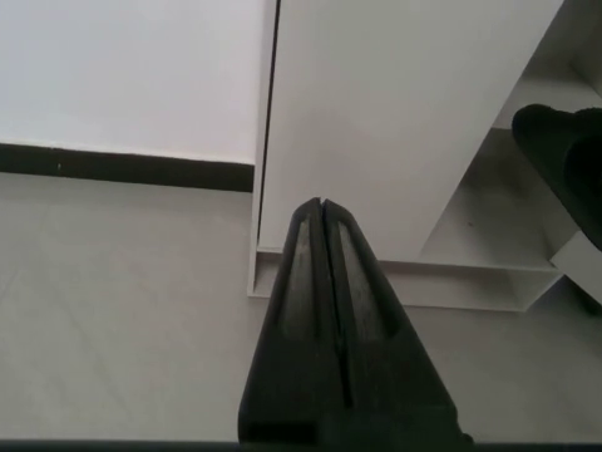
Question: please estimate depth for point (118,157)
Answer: 77.6 centimeters

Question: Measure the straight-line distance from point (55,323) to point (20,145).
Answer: 35.6 centimeters

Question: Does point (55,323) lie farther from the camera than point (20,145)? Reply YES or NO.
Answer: NO

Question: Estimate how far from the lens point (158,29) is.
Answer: 62.8 centimeters

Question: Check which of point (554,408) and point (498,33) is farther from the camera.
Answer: Point (554,408)

